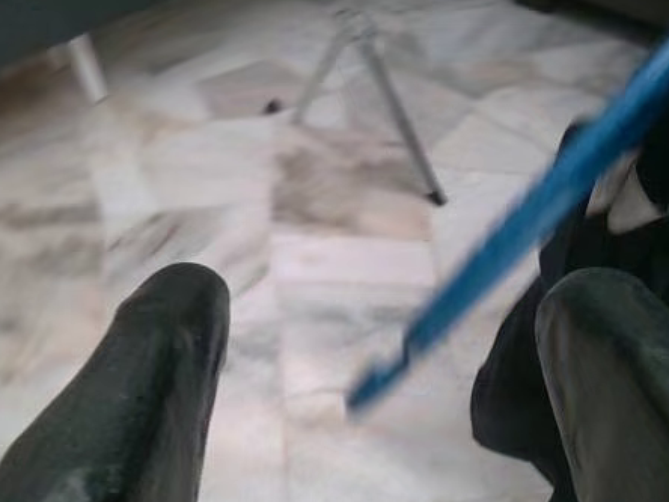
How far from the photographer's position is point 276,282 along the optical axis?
0.967m

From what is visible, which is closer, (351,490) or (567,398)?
(567,398)

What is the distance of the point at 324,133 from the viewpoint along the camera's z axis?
1204mm

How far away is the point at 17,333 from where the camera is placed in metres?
0.919

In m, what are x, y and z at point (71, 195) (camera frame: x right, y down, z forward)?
(-0.486, -0.101, 1.119)

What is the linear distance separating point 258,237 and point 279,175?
15.5cm

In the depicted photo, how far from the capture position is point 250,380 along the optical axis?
857 mm

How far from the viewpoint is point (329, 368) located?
2.843ft

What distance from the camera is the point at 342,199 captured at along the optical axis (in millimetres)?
1080

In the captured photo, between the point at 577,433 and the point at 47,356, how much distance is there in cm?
93.9

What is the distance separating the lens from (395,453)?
2.578ft

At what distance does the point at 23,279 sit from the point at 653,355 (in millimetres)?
1070

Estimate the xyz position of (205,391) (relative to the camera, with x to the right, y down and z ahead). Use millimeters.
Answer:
(-18, 20, 83)

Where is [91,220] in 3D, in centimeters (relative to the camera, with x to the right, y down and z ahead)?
(-43.1, -5.2, 107.3)

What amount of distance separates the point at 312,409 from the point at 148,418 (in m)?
0.790

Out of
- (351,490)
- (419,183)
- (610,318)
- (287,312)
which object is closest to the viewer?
(610,318)

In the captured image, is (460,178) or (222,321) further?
(460,178)

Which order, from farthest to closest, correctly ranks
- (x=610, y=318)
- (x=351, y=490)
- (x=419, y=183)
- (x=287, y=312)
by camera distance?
(x=419, y=183)
(x=287, y=312)
(x=351, y=490)
(x=610, y=318)

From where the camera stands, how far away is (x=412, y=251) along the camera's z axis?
99.6 cm

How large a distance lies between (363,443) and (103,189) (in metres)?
0.683

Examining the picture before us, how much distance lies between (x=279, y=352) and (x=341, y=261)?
190 mm

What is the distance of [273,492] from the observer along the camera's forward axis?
0.750 meters
